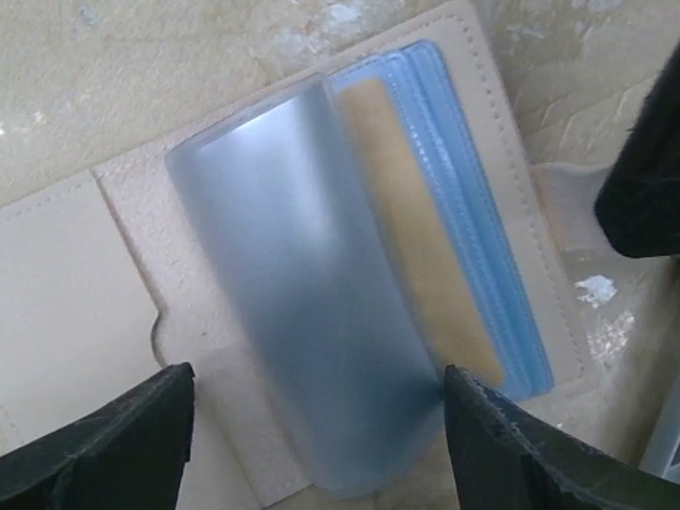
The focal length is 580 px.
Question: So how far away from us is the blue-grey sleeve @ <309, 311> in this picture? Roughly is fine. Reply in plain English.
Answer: The depth is 133 mm.

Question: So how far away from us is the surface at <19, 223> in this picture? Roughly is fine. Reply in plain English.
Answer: The depth is 166 mm.

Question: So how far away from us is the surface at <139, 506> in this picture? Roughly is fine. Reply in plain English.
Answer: The depth is 106 mm.

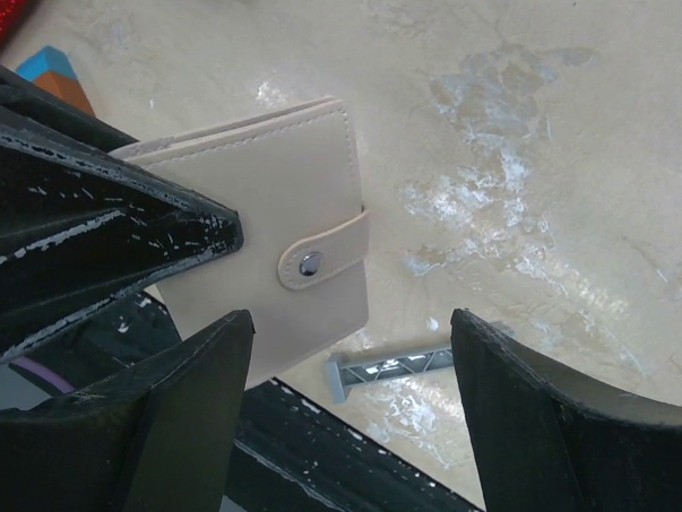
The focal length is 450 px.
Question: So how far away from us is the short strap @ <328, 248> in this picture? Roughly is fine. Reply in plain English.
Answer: The depth is 164 mm.

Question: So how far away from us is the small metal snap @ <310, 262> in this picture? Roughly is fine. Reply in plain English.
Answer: The depth is 160 mm.

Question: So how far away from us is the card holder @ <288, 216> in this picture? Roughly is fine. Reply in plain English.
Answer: The depth is 151 mm.

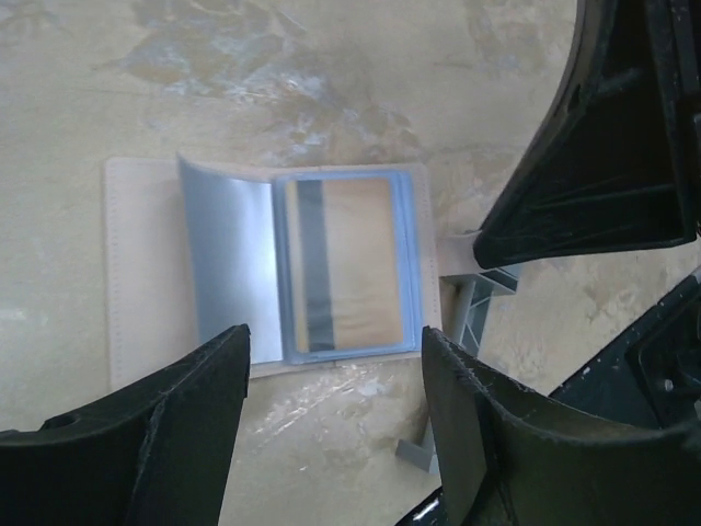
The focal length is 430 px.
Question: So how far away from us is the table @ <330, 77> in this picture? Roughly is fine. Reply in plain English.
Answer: The depth is 244 mm.

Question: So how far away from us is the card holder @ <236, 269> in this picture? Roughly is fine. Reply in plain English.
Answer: The depth is 200 mm.

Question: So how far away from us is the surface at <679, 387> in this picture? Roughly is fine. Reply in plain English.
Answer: The depth is 341 mm.

